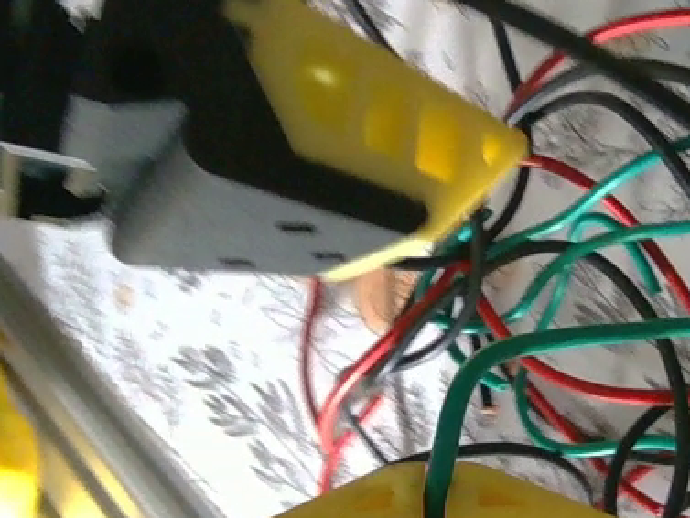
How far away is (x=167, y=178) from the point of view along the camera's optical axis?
3.53 inches

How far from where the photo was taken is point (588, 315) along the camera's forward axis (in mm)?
197

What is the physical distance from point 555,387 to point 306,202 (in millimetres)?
140

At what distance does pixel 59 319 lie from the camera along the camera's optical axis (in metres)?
0.338

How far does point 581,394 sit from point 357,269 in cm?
10.1

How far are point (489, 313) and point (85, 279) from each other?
0.196 meters

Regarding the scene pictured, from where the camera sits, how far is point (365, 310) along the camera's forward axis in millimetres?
241

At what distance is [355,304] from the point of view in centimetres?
24.4

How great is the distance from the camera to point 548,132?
0.671 ft

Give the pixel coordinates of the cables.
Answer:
(656, 339)

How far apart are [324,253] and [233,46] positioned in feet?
0.118

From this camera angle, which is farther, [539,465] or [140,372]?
[140,372]

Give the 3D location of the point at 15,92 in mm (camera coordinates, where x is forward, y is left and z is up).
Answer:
(90, 40, 20)

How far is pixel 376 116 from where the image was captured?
0.096 m

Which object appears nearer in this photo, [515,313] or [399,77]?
[399,77]

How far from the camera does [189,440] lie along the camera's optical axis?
0.948 ft

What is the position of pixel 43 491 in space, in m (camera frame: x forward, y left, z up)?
(0.342, 0.135, -0.105)

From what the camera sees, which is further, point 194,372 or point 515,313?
point 194,372
